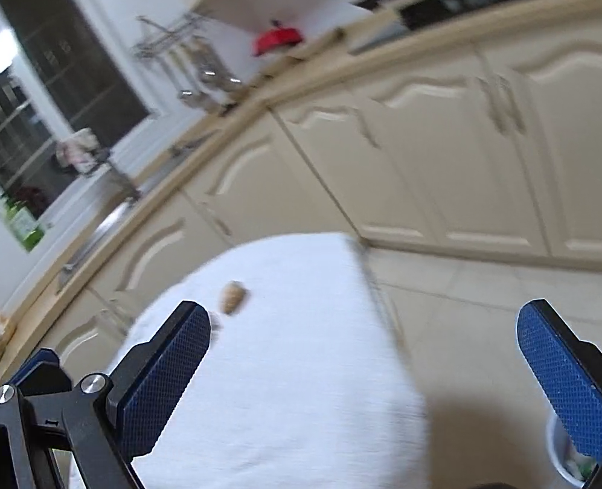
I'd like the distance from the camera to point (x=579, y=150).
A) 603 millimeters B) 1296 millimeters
A
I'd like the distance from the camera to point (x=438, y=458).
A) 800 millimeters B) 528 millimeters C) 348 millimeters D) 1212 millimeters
A
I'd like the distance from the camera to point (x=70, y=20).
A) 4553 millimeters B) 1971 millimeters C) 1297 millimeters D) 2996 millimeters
C
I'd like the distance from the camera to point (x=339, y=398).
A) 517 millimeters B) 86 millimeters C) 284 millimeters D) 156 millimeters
C
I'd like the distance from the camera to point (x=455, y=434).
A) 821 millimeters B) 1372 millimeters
A
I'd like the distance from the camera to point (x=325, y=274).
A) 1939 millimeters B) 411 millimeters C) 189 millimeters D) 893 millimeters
B
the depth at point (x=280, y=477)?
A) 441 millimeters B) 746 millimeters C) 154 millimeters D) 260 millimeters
D
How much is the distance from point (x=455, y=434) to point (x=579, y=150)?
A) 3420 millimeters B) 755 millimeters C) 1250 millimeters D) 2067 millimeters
B
